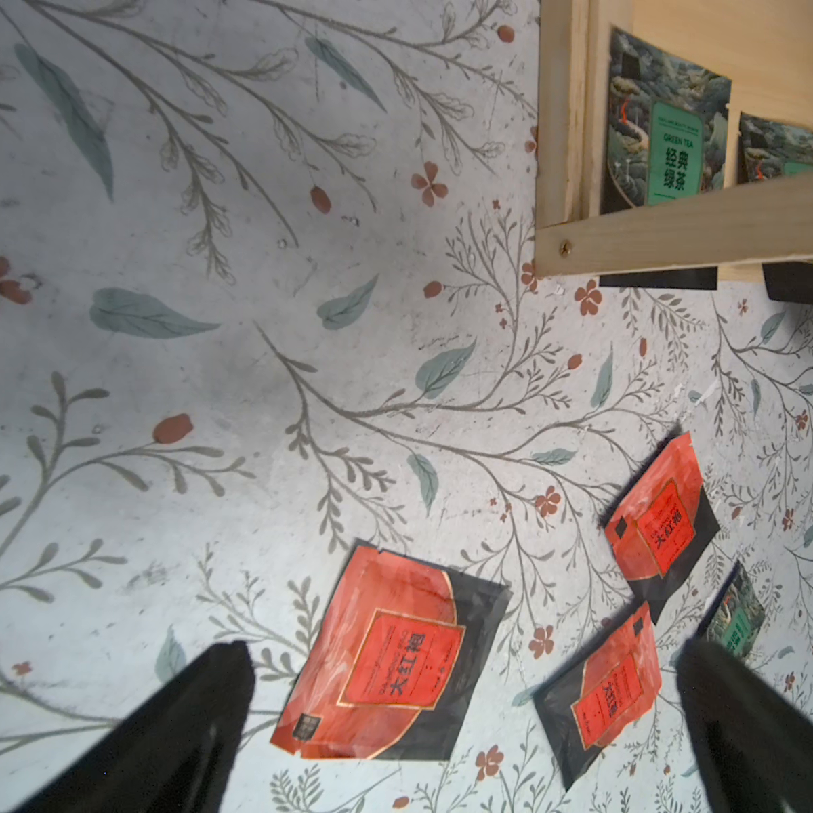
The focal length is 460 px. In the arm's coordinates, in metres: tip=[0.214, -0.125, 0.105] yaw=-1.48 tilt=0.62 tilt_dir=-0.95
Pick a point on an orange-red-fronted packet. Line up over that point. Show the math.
Orange-red-fronted packet: pixel (412, 616)
Where the gripper would land: (332, 511)
Error right in the picture ≈ 0.031 m
Error up in the picture ≈ -0.051 m
Picture right, in the arm's axes = (cos(yaw), sin(yaw)) = (cos(-1.48), sin(-1.48)) = (0.091, -0.996)
Picture up, in the arm's axes = (-sin(yaw), cos(yaw)) = (0.996, 0.091)
Move = error right × picture right + error up × picture up = 0.031 × (0.091, -0.996) + (-0.051) × (0.996, 0.091) = (-0.048, -0.036) m
Target = tip + move = (0.214, -0.125) + (-0.048, -0.036) = (0.166, -0.161) m
Distance to move = √((-0.048)² + (-0.036)²) = 0.060 m
Lined up before the move (within 0.02 m)? 0.060 ≥ 0.02, so no
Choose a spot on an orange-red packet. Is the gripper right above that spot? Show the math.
Orange-red packet: pixel (602, 692)
Where the gripper would land: (332, 511)
Error right in the picture ≈ 0.148 m
Error up in the picture ≈ -0.134 m
Picture right, in the arm's axes = (cos(yaw), sin(yaw)) = (cos(-1.48), sin(-1.48)) = (0.091, -0.996)
Picture up, in the arm's axes = (-sin(yaw), cos(yaw)) = (0.996, 0.091)
Move = error right × picture right + error up × picture up = 0.148 × (0.091, -0.996) + (-0.134) × (0.996, 0.091) = (-0.120, -0.160) m
Target = tip + move = (0.214, -0.125) + (-0.120, -0.160) = (0.094, -0.285) m
Distance to move = √((-0.120)² + (-0.160)²) = 0.200 m
Lined up (within 0.02 m)? 0.200 ≥ 0.02, so no
